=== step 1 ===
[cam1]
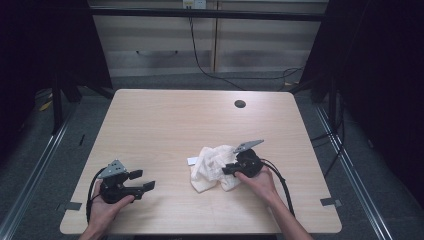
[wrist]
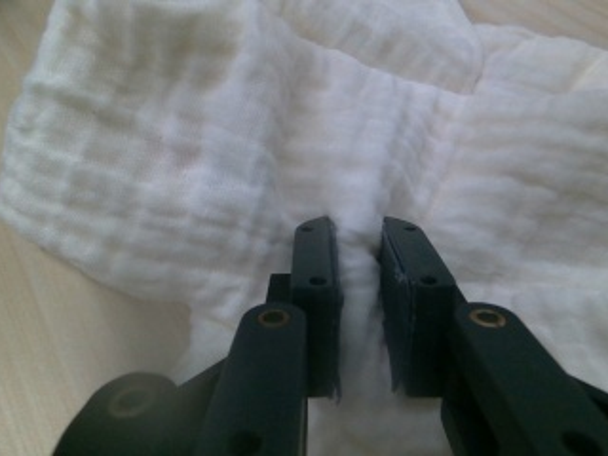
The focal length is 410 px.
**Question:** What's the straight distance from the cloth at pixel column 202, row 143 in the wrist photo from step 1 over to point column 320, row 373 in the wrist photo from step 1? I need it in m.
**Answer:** 0.078 metres

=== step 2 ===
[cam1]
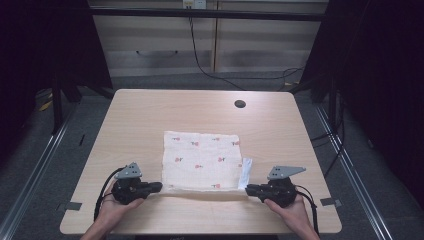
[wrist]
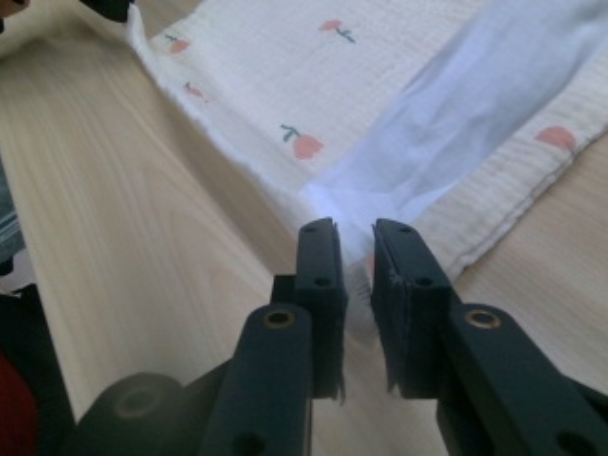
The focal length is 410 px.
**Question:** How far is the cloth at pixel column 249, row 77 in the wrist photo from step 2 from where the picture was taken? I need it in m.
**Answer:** 0.245 metres

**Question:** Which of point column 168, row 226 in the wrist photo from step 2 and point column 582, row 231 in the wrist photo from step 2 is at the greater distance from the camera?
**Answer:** point column 168, row 226 in the wrist photo from step 2

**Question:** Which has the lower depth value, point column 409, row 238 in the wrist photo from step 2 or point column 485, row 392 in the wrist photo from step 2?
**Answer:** point column 485, row 392 in the wrist photo from step 2

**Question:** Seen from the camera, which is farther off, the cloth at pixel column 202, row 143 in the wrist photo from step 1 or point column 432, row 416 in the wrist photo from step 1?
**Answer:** the cloth at pixel column 202, row 143 in the wrist photo from step 1

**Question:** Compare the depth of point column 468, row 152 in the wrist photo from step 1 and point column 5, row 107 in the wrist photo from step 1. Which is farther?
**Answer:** point column 5, row 107 in the wrist photo from step 1

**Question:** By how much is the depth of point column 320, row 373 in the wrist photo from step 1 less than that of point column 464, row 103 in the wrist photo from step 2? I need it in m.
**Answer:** 0.111 metres

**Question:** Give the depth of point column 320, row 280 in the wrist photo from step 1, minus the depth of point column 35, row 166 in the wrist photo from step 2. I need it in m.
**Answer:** -0.170 metres

